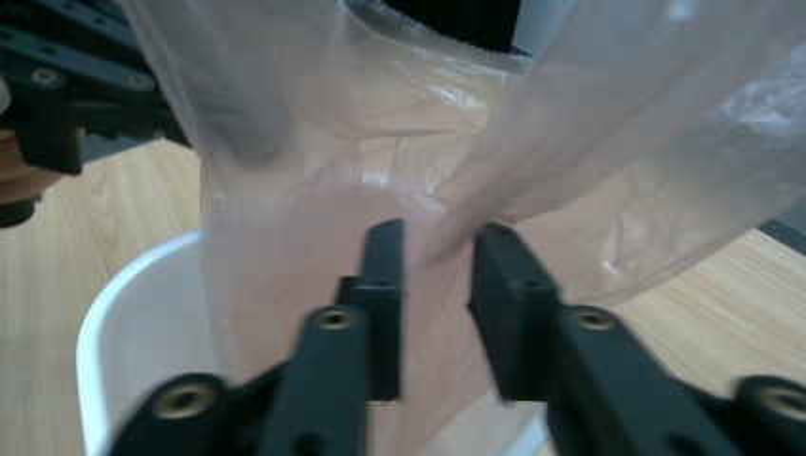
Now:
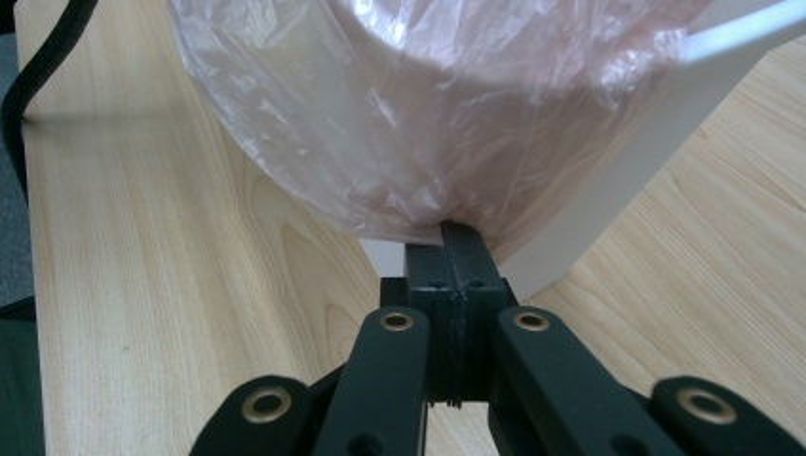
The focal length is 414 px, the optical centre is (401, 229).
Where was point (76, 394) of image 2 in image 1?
out of view
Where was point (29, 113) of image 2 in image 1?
out of view
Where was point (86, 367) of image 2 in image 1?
out of view
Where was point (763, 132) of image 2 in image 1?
[643, 297]
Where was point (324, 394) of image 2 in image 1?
on the gripper
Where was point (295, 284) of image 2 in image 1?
out of view
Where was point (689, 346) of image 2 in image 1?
out of view
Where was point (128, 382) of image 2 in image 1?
out of view
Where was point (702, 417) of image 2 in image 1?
on the gripper
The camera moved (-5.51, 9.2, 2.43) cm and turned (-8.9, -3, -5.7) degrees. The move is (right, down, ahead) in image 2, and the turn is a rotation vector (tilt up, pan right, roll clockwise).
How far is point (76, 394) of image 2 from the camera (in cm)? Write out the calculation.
Same point in image 1: out of view, so can't triangulate
Estimated depth ≈ 18.5 cm
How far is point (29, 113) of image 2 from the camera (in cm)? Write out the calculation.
Same point in image 1: out of view, so can't triangulate
Estimated depth ≈ 28.4 cm
